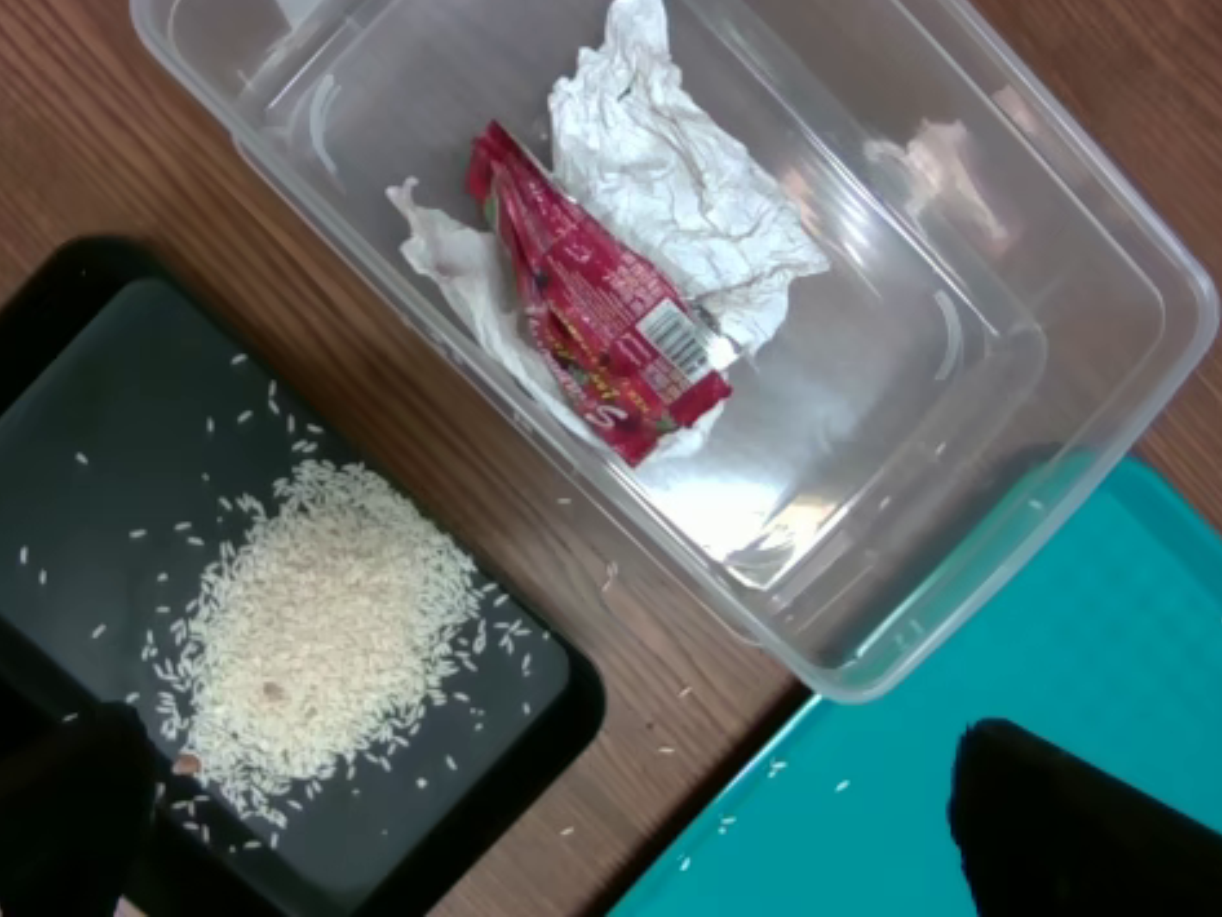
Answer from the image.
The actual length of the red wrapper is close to 12.9 centimetres.
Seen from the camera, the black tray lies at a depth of 34.0 centimetres.
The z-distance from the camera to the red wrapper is 31.5 centimetres.
